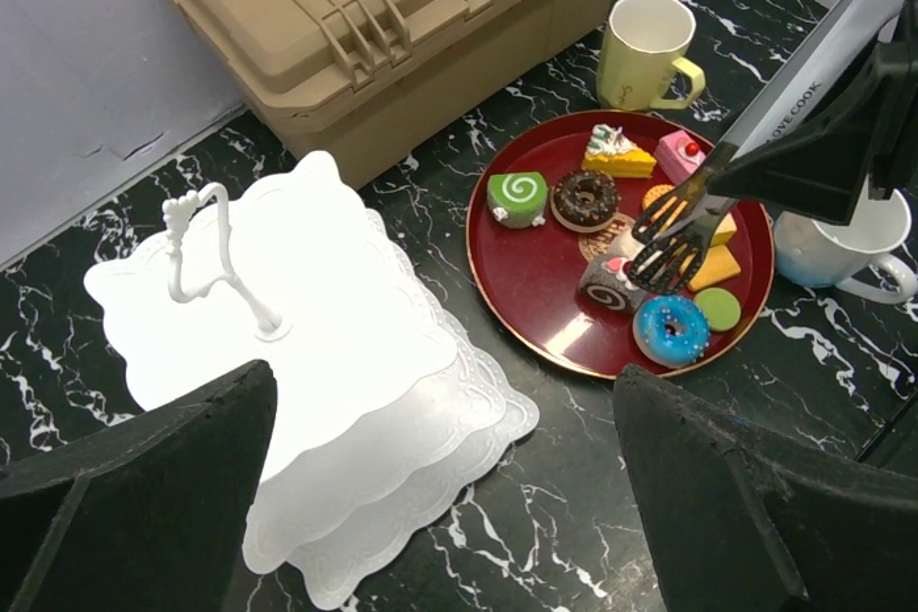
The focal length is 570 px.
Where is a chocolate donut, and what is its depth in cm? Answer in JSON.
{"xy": [583, 198], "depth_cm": 57.8}
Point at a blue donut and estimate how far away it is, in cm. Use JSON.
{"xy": [669, 323], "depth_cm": 53.0}
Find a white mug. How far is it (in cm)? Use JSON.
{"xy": [824, 251], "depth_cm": 49.9}
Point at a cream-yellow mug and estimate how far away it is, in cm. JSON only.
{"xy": [649, 33], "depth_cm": 57.1}
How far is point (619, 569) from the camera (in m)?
0.474
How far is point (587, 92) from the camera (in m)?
0.663
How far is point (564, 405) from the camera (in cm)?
52.8
